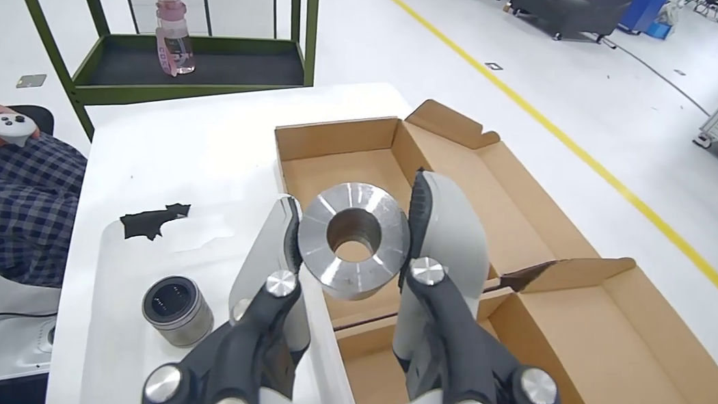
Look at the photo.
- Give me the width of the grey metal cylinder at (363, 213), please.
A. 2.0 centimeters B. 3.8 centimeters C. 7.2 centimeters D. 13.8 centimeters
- B. 3.8 centimeters
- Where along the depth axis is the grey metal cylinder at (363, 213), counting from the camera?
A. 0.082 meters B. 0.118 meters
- B. 0.118 meters
